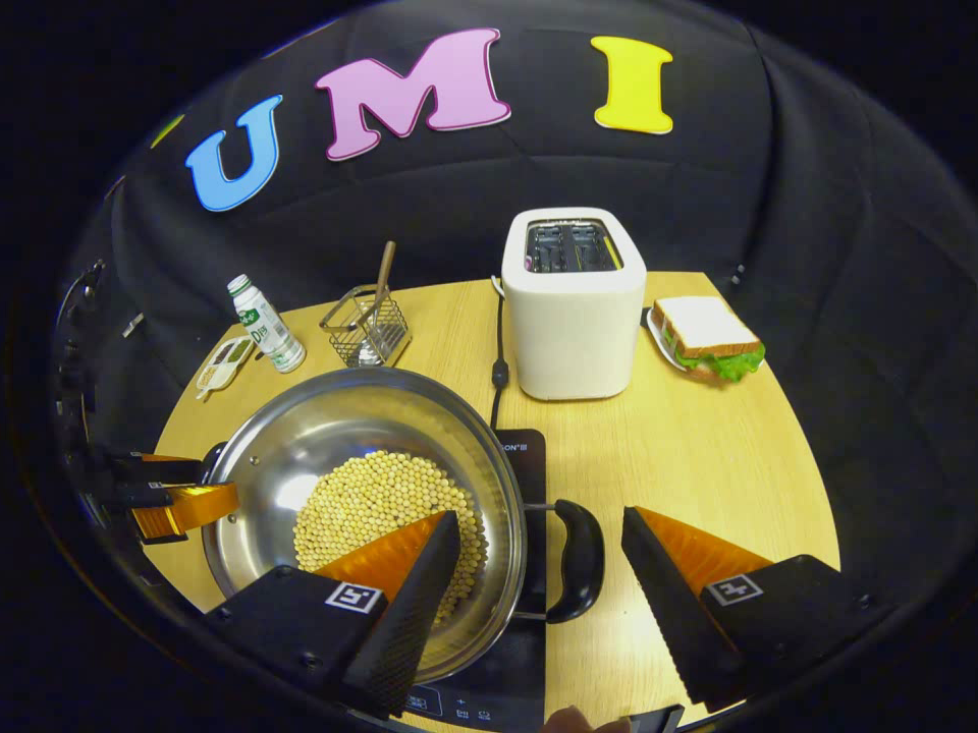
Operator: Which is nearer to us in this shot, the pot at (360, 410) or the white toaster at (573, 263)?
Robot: The pot
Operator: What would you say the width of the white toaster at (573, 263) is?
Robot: Roughly 11.2 centimeters
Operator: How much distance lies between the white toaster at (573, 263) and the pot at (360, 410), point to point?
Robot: Roughly 23.2 centimeters
